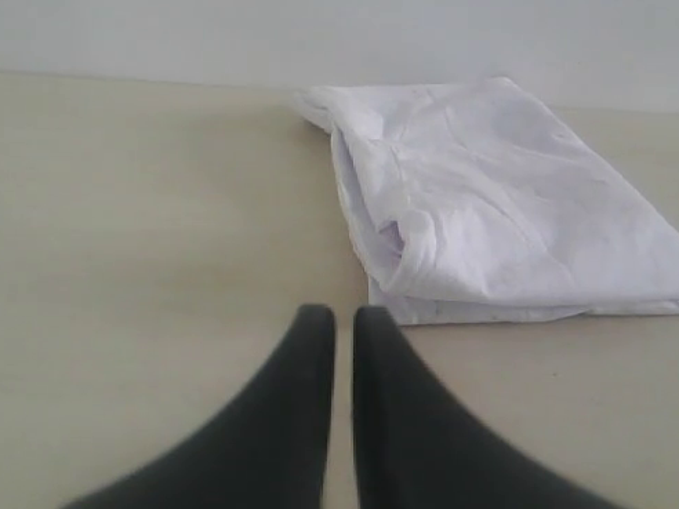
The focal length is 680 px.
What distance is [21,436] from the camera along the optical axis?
1.087 feet

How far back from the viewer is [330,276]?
437 millimetres

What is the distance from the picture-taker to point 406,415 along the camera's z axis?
0.075 metres

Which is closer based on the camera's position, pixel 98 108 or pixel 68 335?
pixel 68 335

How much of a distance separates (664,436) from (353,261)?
0.204 m

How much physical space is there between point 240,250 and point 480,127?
241 millimetres

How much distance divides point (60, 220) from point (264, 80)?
0.878 feet

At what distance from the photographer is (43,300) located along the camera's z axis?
40.8cm

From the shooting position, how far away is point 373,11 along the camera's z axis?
0.613 m

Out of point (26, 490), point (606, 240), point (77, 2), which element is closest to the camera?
point (26, 490)

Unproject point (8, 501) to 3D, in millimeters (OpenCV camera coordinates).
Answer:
(-140, 104, 305)

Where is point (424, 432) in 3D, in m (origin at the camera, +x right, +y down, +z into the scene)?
(0.009, 0.018, 0.072)

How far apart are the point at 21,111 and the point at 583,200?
479 millimetres

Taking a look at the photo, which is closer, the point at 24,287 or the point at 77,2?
the point at 24,287

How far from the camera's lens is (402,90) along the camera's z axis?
2.032 ft

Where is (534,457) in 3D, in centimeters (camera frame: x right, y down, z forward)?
(9.4, 9.7, 33.6)

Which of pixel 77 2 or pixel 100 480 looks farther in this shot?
pixel 77 2

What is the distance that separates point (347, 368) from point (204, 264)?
1.169 ft

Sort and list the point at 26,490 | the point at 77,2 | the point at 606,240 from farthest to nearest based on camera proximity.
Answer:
the point at 77,2 > the point at 606,240 > the point at 26,490

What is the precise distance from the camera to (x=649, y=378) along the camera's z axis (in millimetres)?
382

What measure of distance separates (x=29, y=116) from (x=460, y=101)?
1.248 feet

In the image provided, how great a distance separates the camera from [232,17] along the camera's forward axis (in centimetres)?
62.0

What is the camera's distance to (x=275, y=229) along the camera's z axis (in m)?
0.476
